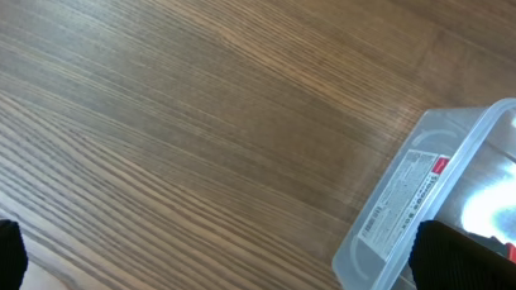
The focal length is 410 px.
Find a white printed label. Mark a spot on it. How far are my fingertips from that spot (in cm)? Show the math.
Where the fingertips would meet: pixel (217, 240), depth ≈ 9.5 cm
White printed label: pixel (421, 165), depth ≈ 29.3 cm
Ahead = object depth - fingertip depth = 29.3 - 9.5 = 19.8 cm
Right of the fingertips ≈ 14.4 cm
Down from the fingertips ≈ 1.7 cm
Total distance = √(ahead² + right² + down²) = √(19.8² + 14.4² + 1.7²) = 24.5 cm
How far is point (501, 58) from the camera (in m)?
0.352
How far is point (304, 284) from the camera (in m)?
0.347
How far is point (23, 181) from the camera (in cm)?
33.7
